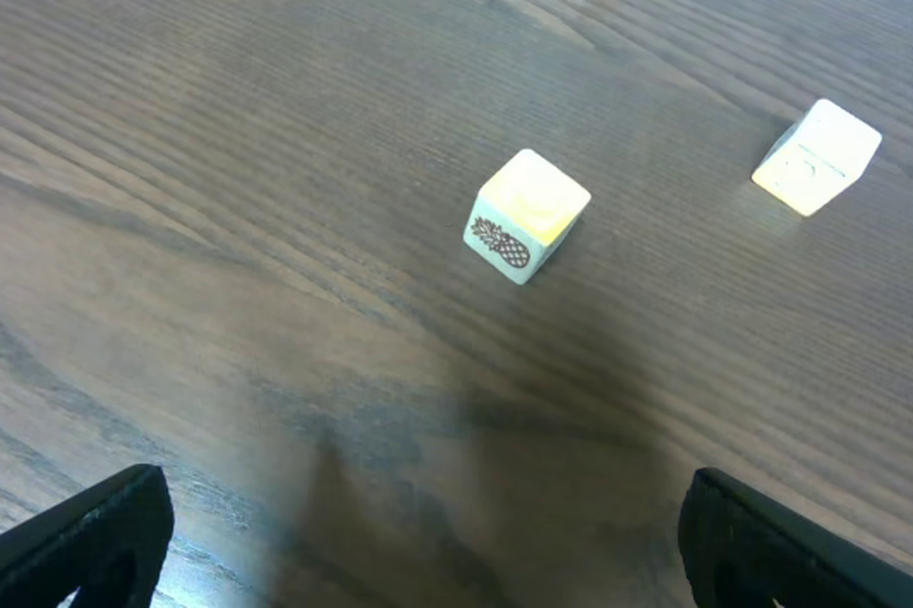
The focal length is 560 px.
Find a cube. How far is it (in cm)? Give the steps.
Pixel: (529, 205)
Edges: (486, 258), (558, 168)
Span in the image = √((558 − 486)² + (258 − 168)²) = 115 px
Actual span ≈ 4.0 cm
Depth = focal length × actual span / span in the image = 560 × 4.0 / 115 = 19.5 cm
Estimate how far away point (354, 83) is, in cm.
23.8
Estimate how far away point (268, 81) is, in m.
0.232
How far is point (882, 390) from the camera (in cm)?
20.7
